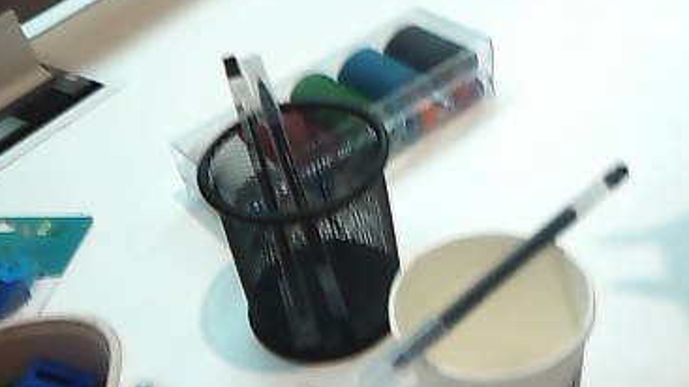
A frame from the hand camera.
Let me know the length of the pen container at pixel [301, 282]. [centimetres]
12.4 cm
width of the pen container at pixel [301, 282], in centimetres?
7.7 cm
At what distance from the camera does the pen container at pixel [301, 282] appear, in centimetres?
39.3 cm
